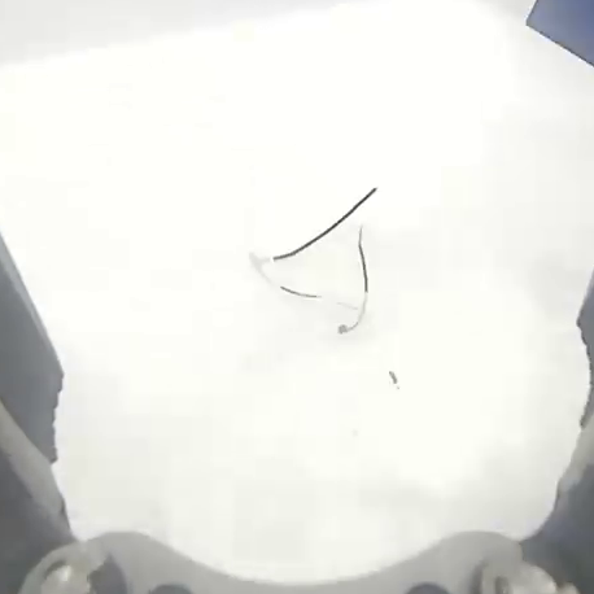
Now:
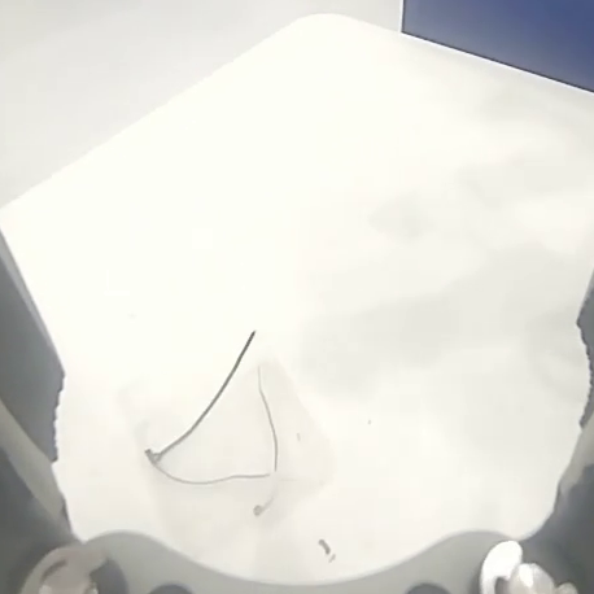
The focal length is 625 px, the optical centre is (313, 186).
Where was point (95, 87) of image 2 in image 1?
[188, 14]
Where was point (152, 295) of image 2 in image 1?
[279, 147]
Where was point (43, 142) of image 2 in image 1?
[127, 45]
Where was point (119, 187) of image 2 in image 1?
[262, 58]
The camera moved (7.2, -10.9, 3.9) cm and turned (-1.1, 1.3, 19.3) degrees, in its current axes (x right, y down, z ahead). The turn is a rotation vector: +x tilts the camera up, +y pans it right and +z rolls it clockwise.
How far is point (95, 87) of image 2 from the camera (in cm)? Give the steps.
In image 1: (188, 14)
Lens distortion: small
Corrected for the turn = (188, 14) rotated by (1.1, -1.3, -19.3) degrees = (120, 54)
Shift in y = 54 - 87 = -33 px
Pixels from centre = 54 - 186 = -132 px
Depth = (focal length · move down - pixels from centre · move ahead) / shift = (625 · (-10.9) - (-132) · 3.9) / (-33) = (-6812.5 - (-514.8)) / (-33) = -6297.7 / (-33) = 190.8 cm
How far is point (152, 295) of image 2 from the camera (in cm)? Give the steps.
In image 1: (279, 147)
Lens distortion: small
Corrected for the turn = (279, 147) rotated by (1.1, -1.3, -19.3) degrees = (252, 151)
Shift in y = 151 - 295 = -144 px
Pixels from centre = 151 - 186 = -35 px
Depth = (focal length · move down - pixels from centre · move ahead) / shift = (625 · (-10.9) - (-35) · 3.9) / (-144) = (-6812.5 - (-136.5)) / (-144) = -6676 / (-144) = 46.4 cm
